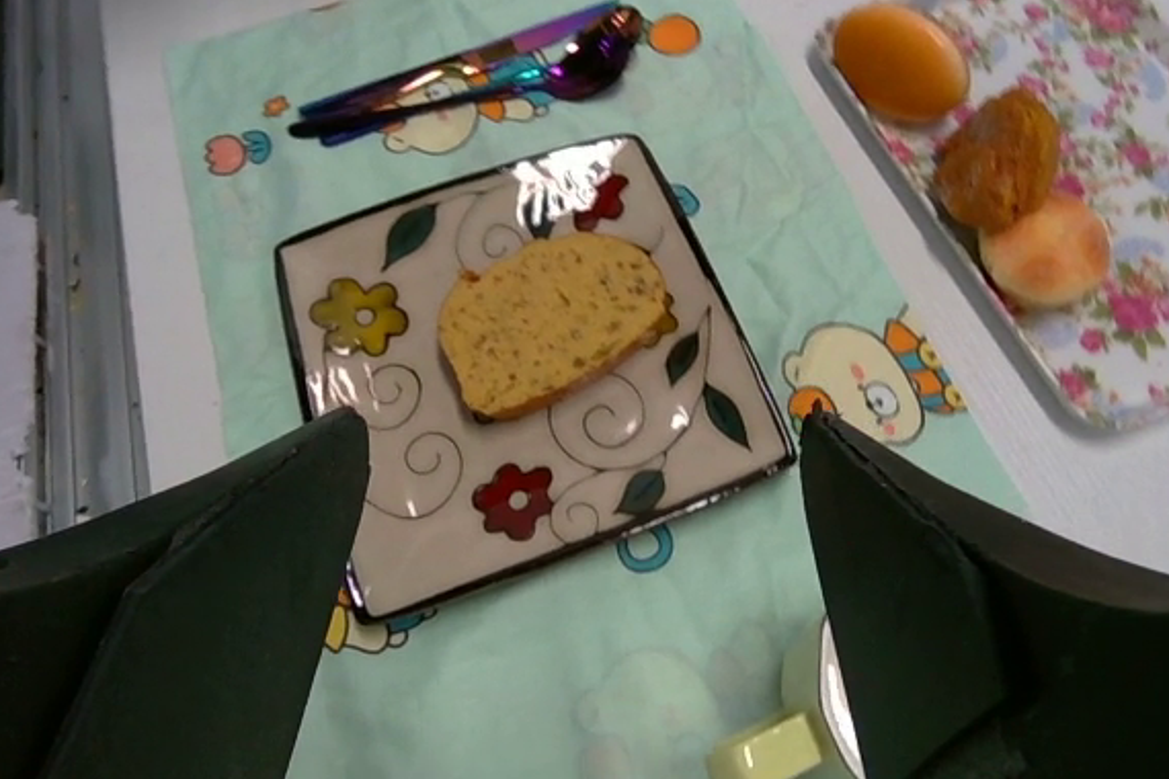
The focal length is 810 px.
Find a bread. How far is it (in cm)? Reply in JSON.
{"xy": [538, 326], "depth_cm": 38.7}
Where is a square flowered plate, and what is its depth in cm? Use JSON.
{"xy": [474, 503], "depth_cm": 37.2}
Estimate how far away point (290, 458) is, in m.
0.113
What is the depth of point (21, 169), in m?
0.479
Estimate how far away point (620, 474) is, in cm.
37.5
